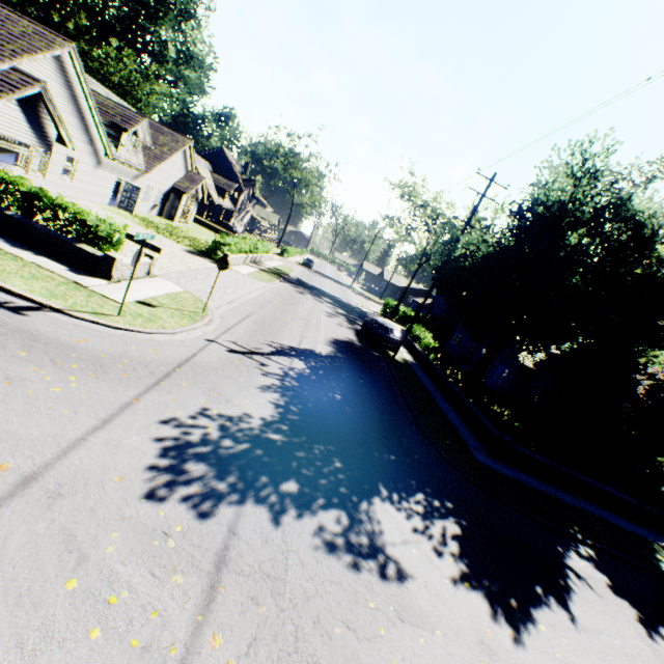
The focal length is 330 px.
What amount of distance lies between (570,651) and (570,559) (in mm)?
3588

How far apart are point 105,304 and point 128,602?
835cm

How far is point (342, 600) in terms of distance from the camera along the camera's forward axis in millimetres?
4762

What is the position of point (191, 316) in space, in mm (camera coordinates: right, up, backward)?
(-5022, 537, -11859)

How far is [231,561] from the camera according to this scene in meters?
4.53

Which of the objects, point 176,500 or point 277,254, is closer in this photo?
point 176,500

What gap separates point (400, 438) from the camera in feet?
35.3

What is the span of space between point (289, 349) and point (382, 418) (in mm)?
4788

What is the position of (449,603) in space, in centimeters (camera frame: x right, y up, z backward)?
(198, -455, -557)

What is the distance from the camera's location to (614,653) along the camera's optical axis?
629 centimetres

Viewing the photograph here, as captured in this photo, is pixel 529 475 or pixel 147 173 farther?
pixel 147 173

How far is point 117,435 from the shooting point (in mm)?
5602

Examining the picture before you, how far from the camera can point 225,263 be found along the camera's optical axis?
40.4 ft

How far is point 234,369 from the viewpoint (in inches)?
386

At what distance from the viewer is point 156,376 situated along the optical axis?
7684 millimetres

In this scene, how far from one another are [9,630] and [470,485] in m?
10.1

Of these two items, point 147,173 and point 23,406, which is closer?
point 23,406

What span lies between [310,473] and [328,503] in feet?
2.55

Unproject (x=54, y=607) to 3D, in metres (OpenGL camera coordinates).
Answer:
(-2.75, -2.73, -3.29)

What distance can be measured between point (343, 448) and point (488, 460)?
22.8 feet

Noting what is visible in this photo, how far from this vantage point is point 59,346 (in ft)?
23.2

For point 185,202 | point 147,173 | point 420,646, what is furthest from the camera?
point 185,202

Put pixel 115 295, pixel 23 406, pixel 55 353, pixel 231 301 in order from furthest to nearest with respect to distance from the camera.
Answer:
pixel 231 301, pixel 115 295, pixel 55 353, pixel 23 406
